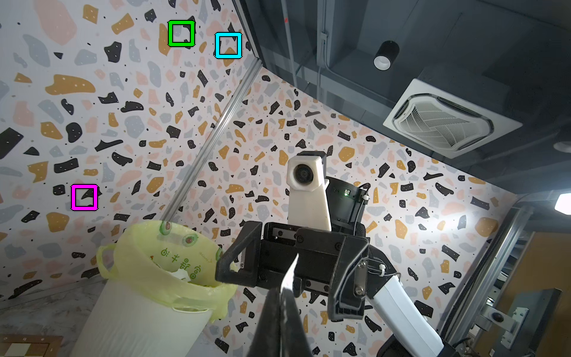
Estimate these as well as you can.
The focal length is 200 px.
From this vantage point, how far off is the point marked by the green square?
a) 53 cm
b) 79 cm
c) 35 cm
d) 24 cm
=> a)
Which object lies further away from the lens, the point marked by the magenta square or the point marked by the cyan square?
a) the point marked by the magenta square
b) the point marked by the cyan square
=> b)
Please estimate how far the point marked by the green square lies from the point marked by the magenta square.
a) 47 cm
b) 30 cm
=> a)
